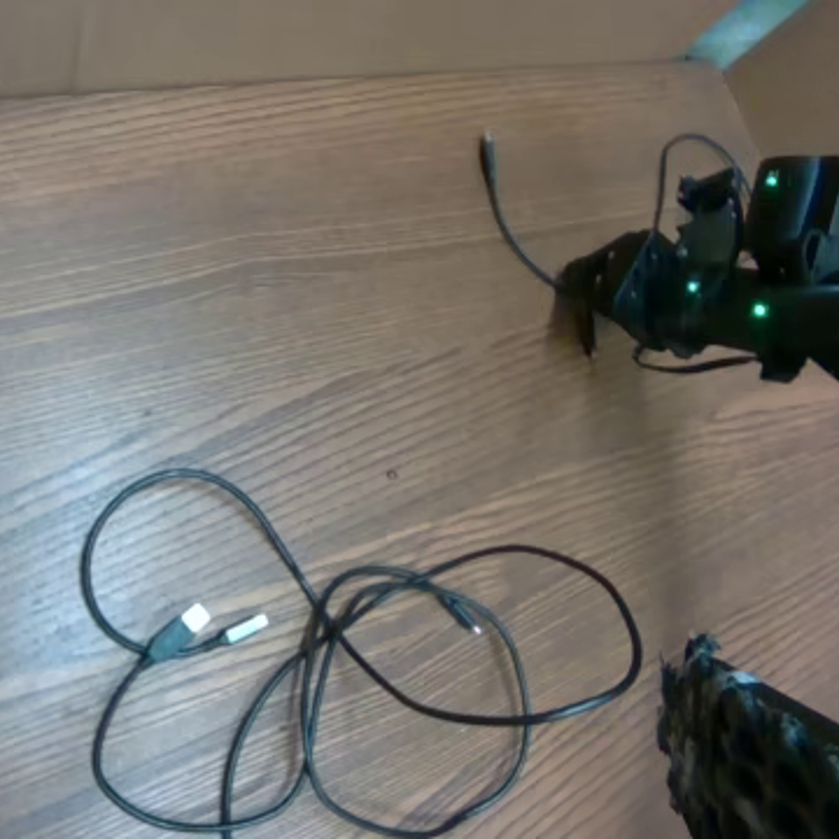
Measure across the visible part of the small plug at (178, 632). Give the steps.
Real span ≈ 4.5 cm
Endpoints: (149, 662), (204, 608)
Span in pixels = √((204 - 149)² + (662 - 608)²) = 77 px
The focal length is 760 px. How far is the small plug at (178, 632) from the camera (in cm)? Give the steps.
Distance from the camera = focal length × real span / span in pixels = 760 × 4.5 / 77 = 44.4 cm
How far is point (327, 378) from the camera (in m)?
0.556
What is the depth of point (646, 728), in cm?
57.6
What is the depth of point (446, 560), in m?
0.551
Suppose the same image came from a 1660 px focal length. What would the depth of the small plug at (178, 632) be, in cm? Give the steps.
Distance from the camera = focal length × real span / span in pixels = 1660 × 4.5 / 77 = 97.0 cm
